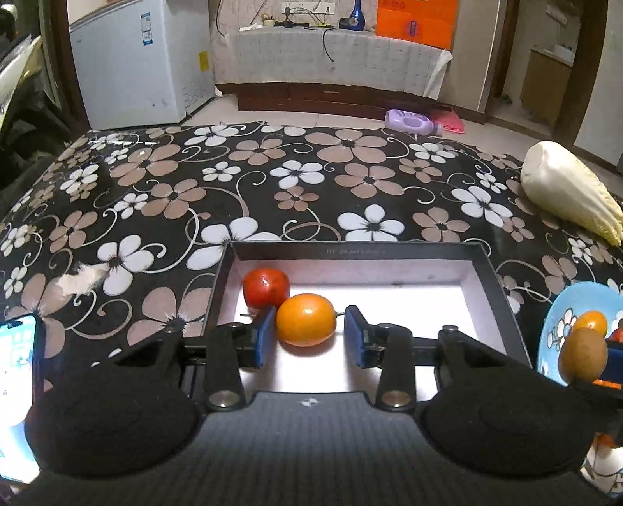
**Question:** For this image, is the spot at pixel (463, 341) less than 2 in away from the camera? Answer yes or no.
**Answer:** no

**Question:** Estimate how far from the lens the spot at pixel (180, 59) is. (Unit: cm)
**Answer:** approx. 131.1 cm

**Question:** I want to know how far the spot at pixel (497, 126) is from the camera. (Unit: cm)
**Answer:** approx. 179.7 cm

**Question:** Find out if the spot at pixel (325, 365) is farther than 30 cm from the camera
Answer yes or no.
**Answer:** no

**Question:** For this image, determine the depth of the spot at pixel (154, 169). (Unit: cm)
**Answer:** approx. 32.2 cm

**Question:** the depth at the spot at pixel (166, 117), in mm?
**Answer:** approx. 1465 mm

